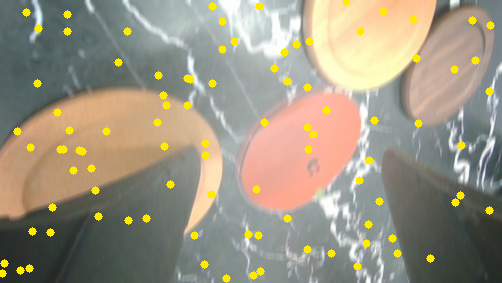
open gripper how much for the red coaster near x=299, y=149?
87 mm
